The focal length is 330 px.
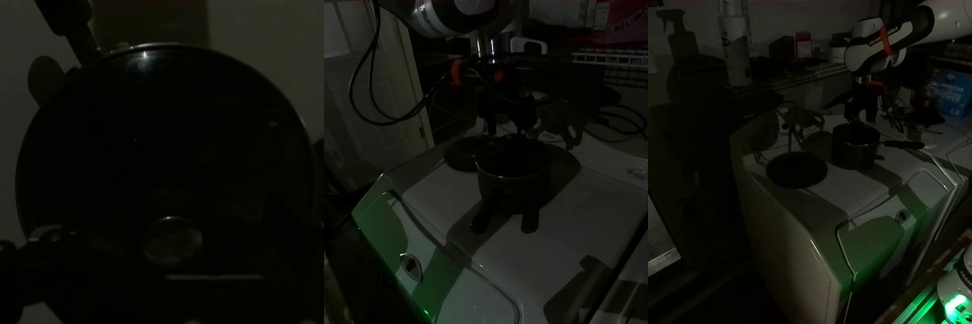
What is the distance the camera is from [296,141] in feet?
0.661

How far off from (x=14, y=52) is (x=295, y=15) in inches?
9.84

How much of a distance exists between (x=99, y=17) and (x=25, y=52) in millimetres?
76

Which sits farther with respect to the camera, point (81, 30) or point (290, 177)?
point (290, 177)

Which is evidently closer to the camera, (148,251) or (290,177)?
(148,251)

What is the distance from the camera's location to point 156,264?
0.177m

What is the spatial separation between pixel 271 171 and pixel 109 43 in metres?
0.183

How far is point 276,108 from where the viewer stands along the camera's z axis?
0.195m

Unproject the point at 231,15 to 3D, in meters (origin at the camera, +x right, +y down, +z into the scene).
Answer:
(0.059, -0.126, 0.297)

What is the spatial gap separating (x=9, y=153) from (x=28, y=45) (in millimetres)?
108

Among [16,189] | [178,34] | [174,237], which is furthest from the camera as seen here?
[178,34]

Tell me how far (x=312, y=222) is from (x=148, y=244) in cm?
7.5

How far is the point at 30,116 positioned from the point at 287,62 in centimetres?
24.1

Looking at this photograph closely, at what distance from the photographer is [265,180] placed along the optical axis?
205 mm

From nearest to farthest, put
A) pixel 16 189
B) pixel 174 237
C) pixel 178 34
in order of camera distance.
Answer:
pixel 174 237 < pixel 16 189 < pixel 178 34

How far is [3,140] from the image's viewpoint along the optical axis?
315 mm

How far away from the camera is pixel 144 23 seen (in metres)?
0.293

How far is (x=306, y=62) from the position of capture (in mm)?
314

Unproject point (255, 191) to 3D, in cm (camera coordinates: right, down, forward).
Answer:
(5.4, 1.7, 20.5)

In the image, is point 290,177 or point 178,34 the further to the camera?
point 178,34

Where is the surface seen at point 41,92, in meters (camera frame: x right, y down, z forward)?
(-0.115, -0.067, 0.303)

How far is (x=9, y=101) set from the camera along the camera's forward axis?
0.304 meters

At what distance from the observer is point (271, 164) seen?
0.666 feet
